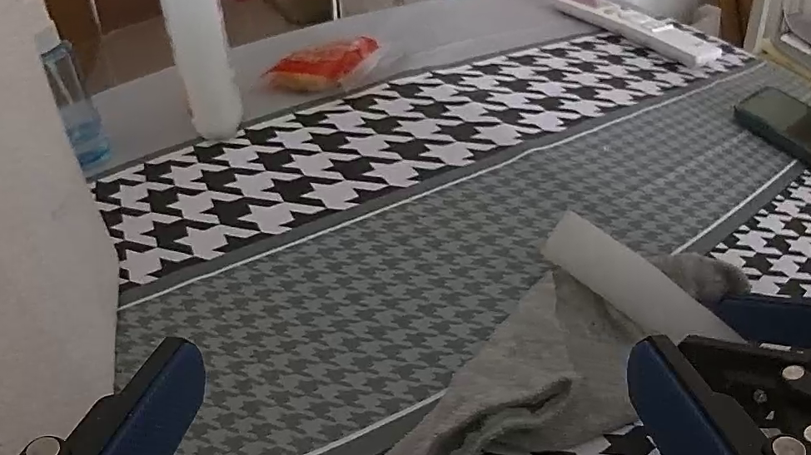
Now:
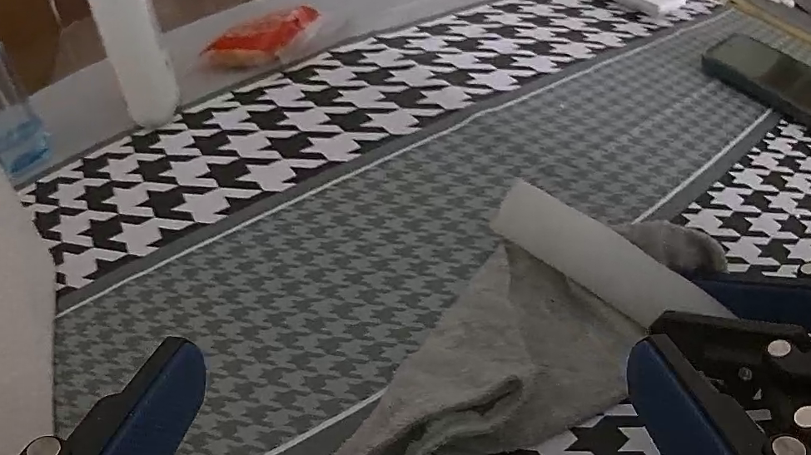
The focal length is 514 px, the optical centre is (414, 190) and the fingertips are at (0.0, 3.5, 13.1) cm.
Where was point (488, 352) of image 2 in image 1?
[537, 362]
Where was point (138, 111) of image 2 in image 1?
[203, 122]
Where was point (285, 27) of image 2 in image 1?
[347, 57]
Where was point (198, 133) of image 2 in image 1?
[262, 149]
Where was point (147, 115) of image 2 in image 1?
[212, 127]
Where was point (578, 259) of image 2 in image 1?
[617, 286]
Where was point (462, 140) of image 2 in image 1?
[513, 174]
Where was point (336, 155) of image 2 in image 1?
[396, 181]
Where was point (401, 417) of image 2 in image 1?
[463, 410]
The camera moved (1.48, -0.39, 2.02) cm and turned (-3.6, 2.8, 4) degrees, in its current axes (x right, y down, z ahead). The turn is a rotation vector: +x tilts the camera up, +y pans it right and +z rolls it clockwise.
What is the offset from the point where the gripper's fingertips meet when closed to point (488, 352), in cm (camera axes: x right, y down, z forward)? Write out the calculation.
In image 1: (537, 362)
Lens distortion: too large to triangulate
Depth ≈ 14.8 cm
Right of the camera ≈ 2.2 cm
Down from the camera ≈ 4.9 cm
From the fingertips = (right, down, depth) − fingertips = (2.2, 4.9, 14.8) − (0.0, 3.5, 13.1) = (2.2, 1.4, 1.7) cm
Is that point where the fingertips would close? maybe
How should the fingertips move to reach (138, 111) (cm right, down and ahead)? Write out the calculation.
In image 1: (203, 122)
Lens distortion: too large to triangulate
Depth ≈ 27.7 cm
Right of the camera ≈ -16.8 cm
Down from the camera ≈ -4.8 cm
From the fingertips = (right, down, depth) − fingertips = (-16.8, -4.8, 27.7) − (0.0, 3.5, 13.1) = (-16.8, -8.3, 14.6) cm
Is that point where the fingertips would close? no
